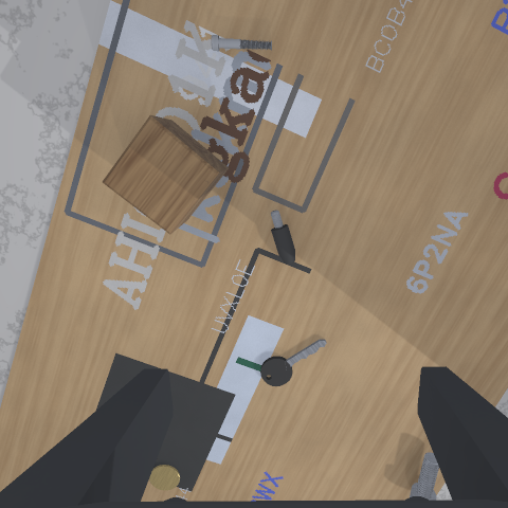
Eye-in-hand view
**How far are the fingers' ends from the plug in millimeters? Digits only.**
136

**Are you pointing at the block closely enough that the miss is under 40 millimeters?**
No.

**Is my hand nearer to the surface at (409, 55) or to the coin?**
surface at (409, 55)

**distance left right from fingers to the key in millimeters? Digits only. Count right as positive.**
-6

**In the wrist camera image, what side-to-side and up-down translation aligns the tool tip with the bolt at (427, 478) in millimeters? Digits only. Use signs: + is right and up.**
(+101, -174)

**What's the approach distance from the fingertips to the block in millimeters? Digits only.**
102

